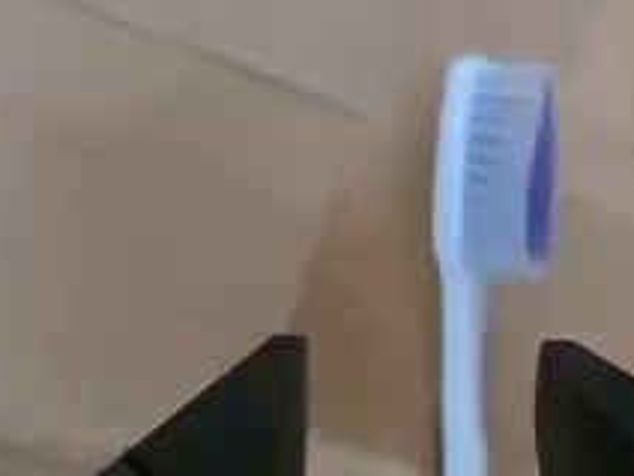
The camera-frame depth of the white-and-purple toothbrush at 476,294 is 146 millimetres.
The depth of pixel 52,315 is 137 millimetres.
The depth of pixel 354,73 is 142 millimetres.
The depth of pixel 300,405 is 95 millimetres.
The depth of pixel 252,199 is 141 millimetres.
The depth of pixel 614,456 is 82 millimetres.
